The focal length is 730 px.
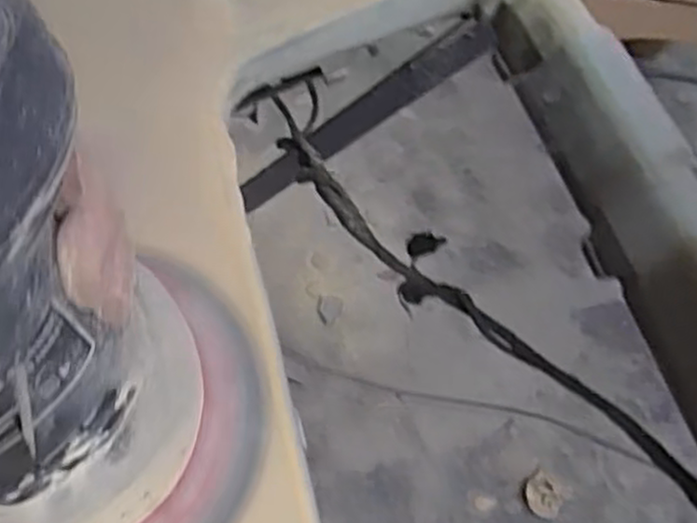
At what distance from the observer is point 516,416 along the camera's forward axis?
1465mm

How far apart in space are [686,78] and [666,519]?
89.5cm

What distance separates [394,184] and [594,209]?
125.4cm

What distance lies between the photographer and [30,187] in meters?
0.133

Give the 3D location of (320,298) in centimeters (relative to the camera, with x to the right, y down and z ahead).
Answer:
(-6.6, 7.7, 147.9)

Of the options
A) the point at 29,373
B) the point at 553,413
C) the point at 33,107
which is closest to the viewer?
the point at 33,107

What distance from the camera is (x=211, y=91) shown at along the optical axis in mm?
343

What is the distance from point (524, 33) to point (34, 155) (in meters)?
0.333

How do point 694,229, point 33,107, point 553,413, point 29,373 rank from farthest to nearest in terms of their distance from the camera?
point 553,413 → point 694,229 → point 29,373 → point 33,107

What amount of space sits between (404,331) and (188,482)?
4.257 feet

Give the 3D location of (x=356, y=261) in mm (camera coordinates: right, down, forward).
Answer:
(4, 6, 1504)

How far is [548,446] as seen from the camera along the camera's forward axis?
1.459m

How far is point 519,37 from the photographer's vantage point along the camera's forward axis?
1.389ft

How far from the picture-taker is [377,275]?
151.4 cm

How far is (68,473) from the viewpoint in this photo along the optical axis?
19.5cm

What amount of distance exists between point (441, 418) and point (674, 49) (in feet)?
2.952

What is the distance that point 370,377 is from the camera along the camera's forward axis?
146.3 cm

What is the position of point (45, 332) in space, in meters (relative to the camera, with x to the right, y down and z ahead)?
(-0.071, 0.017, 0.161)

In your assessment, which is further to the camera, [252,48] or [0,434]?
[252,48]

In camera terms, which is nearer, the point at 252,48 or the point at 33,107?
the point at 33,107

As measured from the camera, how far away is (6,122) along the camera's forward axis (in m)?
0.124

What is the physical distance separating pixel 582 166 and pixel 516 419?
114.6 centimetres

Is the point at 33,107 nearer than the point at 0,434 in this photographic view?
Yes
